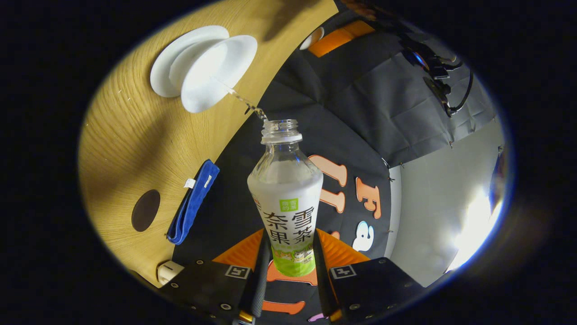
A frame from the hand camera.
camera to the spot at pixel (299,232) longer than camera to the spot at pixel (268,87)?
No
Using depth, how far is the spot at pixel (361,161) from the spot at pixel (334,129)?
13.5 inches
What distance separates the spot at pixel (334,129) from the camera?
30.8 inches
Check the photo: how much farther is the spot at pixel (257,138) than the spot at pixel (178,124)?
18.5 inches
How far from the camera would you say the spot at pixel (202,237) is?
14.7 inches
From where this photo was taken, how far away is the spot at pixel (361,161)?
36.0 inches
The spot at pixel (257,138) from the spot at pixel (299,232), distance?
22.6 inches
